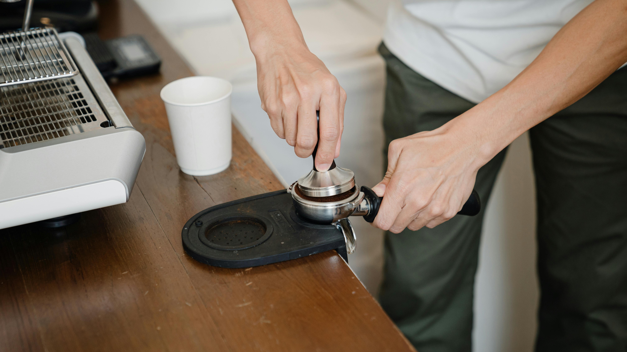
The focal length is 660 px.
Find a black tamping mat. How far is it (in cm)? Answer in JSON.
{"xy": [257, 233], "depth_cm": 63.6}
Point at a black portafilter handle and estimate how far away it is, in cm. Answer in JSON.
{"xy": [377, 202], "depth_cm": 66.3}
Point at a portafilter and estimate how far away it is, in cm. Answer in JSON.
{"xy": [343, 199], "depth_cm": 63.3}
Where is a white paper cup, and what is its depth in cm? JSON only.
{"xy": [200, 123], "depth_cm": 69.9}
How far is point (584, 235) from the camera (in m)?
0.939
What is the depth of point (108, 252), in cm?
62.8
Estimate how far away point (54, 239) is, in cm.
64.3
